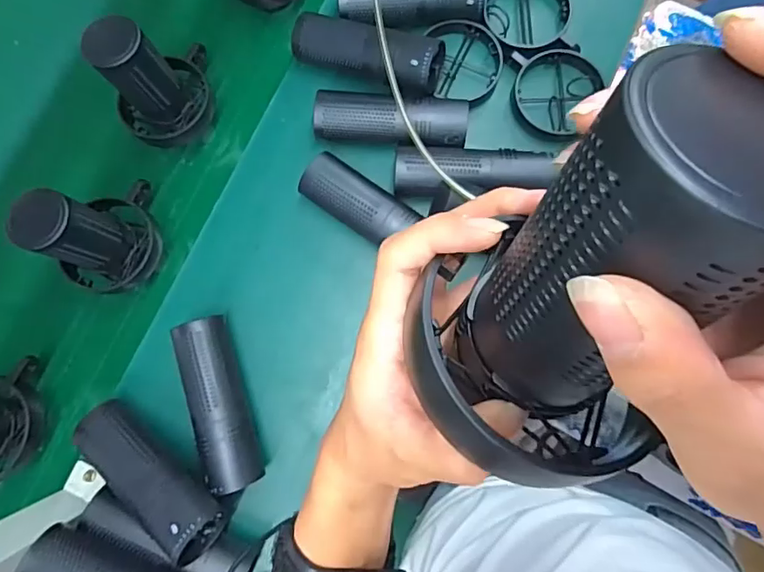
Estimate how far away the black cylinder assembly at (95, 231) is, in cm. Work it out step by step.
Edges: (8, 237), (162, 237)
Real span ≈ 15.1 cm
Span in the image = 162 - 8 = 154 px
Focal length ≈ 530 px
Depth = focal length · real span / span in the image = 530 · 15.1 / 154 = 52.0 cm
